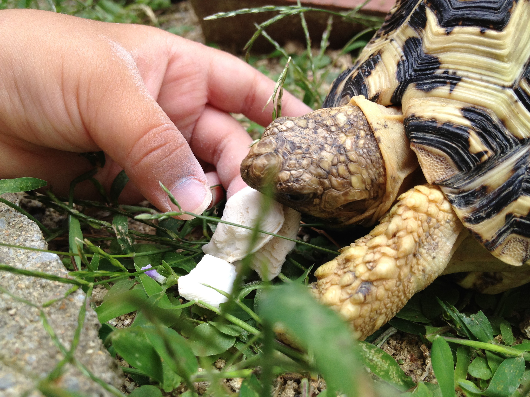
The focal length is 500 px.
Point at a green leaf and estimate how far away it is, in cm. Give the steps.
Pixel: (383, 366)
Endpoints: (357, 343), (410, 387)
Apparent size = sqrt((410 - 357)**2 + (387 - 343)**2) = 69 px
True size ~ 1.7 cm
Distance from the camera = focal length * true size / apparent size = 500 * 1.7 / 69 = 12.3 cm
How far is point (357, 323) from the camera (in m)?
0.120
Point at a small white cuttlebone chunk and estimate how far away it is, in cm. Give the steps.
Pixel: (246, 216)
Endpoints: (213, 255), (275, 201)
Apparent size = sqrt((275 - 213)**2 + (255 - 201)**2) = 82 px
True size ~ 2.2 cm
Distance from the camera = focal length * true size / apparent size = 500 * 2.2 / 82 = 13.4 cm
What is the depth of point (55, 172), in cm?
15.9
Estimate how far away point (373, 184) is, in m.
0.132
